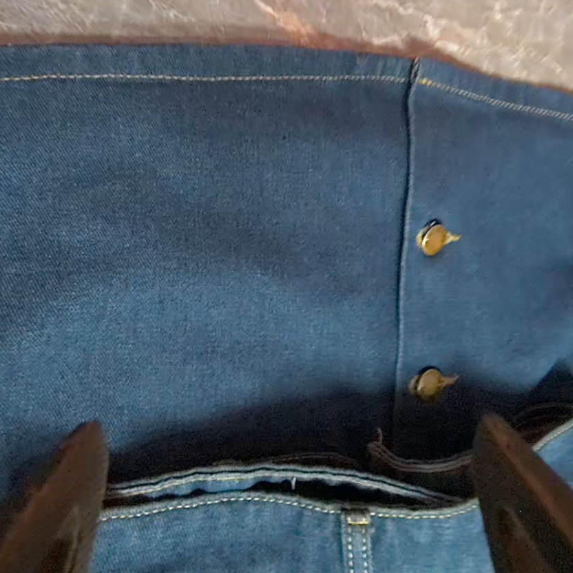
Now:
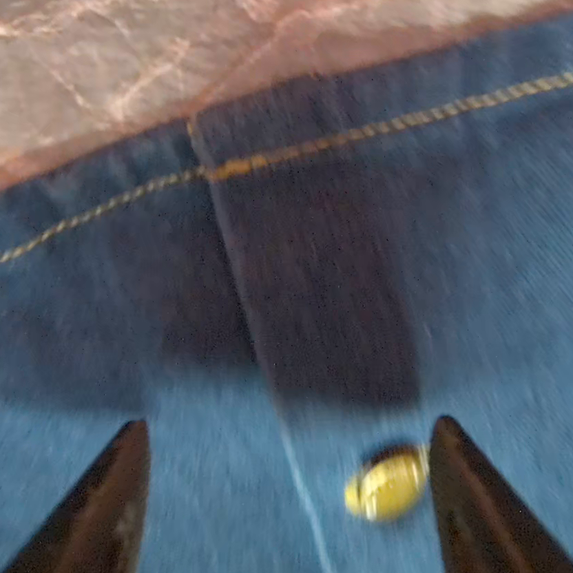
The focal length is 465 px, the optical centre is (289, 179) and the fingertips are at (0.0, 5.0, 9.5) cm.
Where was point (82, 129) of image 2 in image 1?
[360, 43]
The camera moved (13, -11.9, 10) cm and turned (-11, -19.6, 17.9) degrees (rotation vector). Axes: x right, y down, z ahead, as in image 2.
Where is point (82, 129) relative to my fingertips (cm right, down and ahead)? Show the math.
Same point in image 1: (360, 43)
Lens distortion: small
Corrected for the turn = (360, 43) rotated by (11, 19.6, -17.9) degrees = (478, -129)
Disparity in x = 478 - 82 = 396 px
Pixels from centre = 478 - 289 = 189 px
Depth = (focal length * move right - pixels from centre * move ahead) / disparity = (465 * 13 - 189 * 10) / 396 = (6045 - 1890) / 396 = 4155 / 396 = 10.5 cm
Right of the camera = (x - centre x) * depth / focal length = (82 - 289) * 10.5 / 465 = -4.7 cm
Down from the camera = (y - centre y) * depth / focal length = (129 - 179) * 10.5 / 465 = -1.1 cm
From the fingertips = (right, down, depth) - fingertips = (-4.7, -1.1, 10.5) - (0.0, 5.0, 9.5) = (-4.7, -6.1, 1.0) cm
Would the fingertips close on that exact spot? no
